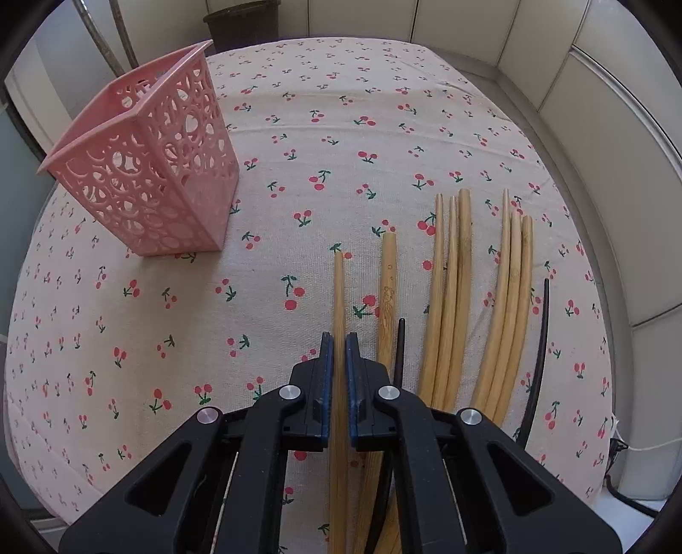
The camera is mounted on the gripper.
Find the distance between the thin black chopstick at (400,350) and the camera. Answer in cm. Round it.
Somewhere near 12cm.
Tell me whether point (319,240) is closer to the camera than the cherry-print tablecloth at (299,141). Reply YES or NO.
YES
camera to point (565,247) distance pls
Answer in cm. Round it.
The camera is 15cm from point (565,247).
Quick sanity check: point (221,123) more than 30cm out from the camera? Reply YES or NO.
NO
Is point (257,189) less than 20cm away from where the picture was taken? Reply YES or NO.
YES
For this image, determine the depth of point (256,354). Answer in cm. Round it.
That's 12cm.
